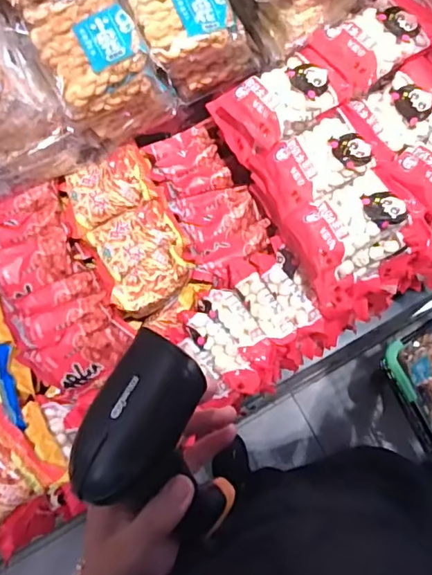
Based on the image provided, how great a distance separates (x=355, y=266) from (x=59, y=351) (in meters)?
0.279

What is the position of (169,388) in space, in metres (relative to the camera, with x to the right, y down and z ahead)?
(-0.025, 0.057, 0.326)

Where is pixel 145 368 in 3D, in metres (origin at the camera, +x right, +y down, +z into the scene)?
(-0.041, 0.047, 0.338)

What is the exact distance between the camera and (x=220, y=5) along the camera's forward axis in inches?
17.49

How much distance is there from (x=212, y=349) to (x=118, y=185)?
0.606ft

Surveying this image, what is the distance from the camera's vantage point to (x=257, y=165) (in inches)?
19.25

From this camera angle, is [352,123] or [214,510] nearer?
[214,510]

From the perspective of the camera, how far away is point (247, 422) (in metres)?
1.435

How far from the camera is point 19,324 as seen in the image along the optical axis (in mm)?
527

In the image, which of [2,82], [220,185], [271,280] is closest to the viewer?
[2,82]

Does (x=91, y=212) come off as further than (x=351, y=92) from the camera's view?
Yes

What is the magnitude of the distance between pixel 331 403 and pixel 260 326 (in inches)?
38.80

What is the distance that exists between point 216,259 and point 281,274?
0.074 m

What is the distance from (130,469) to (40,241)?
280 mm

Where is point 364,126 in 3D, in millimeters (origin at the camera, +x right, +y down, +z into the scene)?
(136, -147, 455)

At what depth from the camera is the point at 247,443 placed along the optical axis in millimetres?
1430

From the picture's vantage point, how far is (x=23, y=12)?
447mm

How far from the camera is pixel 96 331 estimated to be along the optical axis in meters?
0.516

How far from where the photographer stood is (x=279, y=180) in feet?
1.534

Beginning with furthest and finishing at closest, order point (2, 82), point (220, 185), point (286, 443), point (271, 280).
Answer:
1. point (286, 443)
2. point (220, 185)
3. point (271, 280)
4. point (2, 82)

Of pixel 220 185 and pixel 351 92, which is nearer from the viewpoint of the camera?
pixel 351 92

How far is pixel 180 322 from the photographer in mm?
525

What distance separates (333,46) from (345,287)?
8.73 inches
